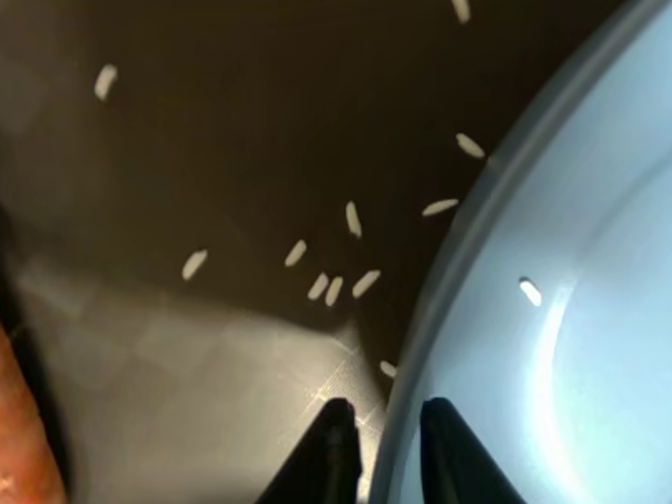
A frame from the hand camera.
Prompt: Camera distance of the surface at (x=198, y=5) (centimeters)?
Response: 9.3

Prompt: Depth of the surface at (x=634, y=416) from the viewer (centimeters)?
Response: 11.7

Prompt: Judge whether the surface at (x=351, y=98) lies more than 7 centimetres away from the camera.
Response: Yes.

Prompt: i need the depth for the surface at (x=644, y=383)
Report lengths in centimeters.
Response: 11.4

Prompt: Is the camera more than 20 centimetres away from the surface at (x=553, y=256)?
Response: No.

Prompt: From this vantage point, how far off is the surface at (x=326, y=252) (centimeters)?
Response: 10.8

